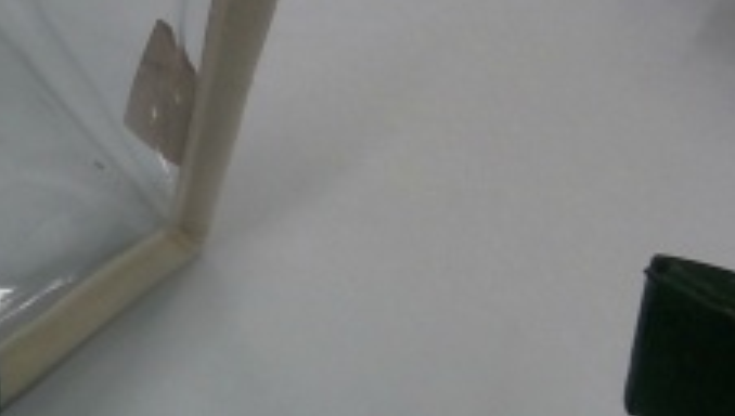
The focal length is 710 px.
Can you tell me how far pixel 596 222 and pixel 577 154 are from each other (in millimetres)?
31

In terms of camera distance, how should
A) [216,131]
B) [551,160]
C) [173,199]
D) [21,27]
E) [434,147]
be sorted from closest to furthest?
[216,131] → [173,199] → [21,27] → [434,147] → [551,160]

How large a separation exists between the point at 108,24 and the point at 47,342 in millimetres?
110

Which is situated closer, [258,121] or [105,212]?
[105,212]

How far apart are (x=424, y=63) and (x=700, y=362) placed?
20.1cm

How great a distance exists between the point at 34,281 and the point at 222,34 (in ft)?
0.261

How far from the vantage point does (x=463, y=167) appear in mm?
253

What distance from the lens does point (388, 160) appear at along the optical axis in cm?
23.7

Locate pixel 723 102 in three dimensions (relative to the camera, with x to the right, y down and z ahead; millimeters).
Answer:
(161, -48, 362)

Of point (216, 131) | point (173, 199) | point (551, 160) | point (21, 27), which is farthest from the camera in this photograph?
point (551, 160)

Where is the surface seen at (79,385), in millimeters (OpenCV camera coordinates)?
(-65, 40, 150)

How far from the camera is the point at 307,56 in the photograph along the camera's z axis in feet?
0.804

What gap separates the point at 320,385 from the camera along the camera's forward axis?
18.1 centimetres

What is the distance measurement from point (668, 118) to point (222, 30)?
0.853 ft

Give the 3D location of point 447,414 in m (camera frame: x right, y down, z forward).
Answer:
(0.021, 0.056, 0.196)

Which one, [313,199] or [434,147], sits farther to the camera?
[434,147]

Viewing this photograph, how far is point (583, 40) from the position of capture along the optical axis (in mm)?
334

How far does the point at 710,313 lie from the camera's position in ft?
0.279

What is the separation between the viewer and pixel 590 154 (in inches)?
11.49

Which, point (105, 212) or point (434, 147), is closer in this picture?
point (105, 212)

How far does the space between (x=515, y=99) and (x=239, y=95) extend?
171mm

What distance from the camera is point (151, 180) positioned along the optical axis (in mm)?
188

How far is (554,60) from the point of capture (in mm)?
315
